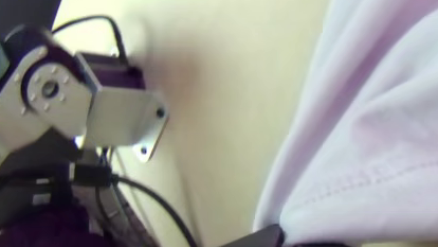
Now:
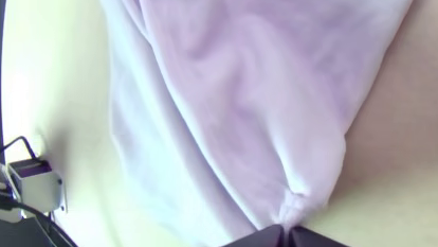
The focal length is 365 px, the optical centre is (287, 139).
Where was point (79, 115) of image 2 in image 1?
[271, 38]
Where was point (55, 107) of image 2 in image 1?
[204, 2]
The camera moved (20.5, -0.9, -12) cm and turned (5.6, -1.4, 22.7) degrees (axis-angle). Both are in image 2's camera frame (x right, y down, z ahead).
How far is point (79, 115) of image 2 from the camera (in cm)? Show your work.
In image 1: (271, 38)
Lens distortion: too large to triangulate
Depth by eye ≈ 35.6 cm
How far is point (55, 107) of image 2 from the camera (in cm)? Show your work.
In image 1: (204, 2)
Lens distortion: too large to triangulate
Depth by eye ≈ 39.3 cm
